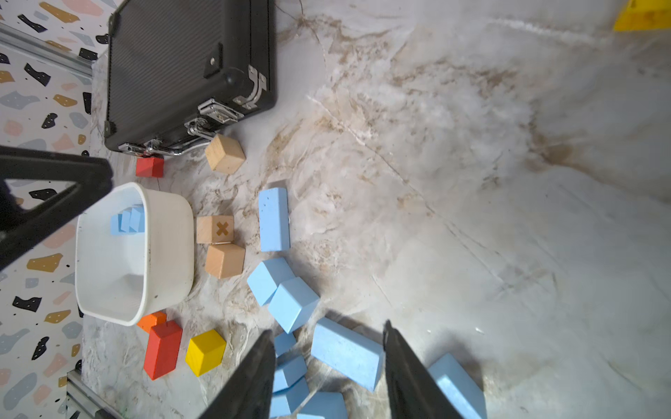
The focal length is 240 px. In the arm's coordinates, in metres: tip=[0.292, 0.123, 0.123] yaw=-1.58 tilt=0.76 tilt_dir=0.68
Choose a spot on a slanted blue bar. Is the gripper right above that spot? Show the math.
Slanted blue bar: pixel (346, 353)
Spot straight below the gripper: (403, 288)
Offset right in the picture ≈ -0.043 m
Offset up in the picture ≈ -0.050 m
Picture right, in the arm's axes = (cos(yaw), sin(yaw)) = (cos(-1.58), sin(-1.58)) = (-0.009, -1.000)
Picture up, in the arm's axes = (-sin(yaw), cos(yaw)) = (1.000, -0.009)
Move = offset right × picture right + offset up × picture up = -0.043 × (-0.009, -1.000) + (-0.050) × (1.000, -0.009) = (-0.050, 0.043) m
New position = tip + move = (0.292, 0.123) + (-0.050, 0.043) = (0.242, 0.166) m
Distance to move = √((-0.050)² + 0.043²) = 0.066 m
Lined up (within 0.02 m)? 0.066 ≥ 0.02, so no
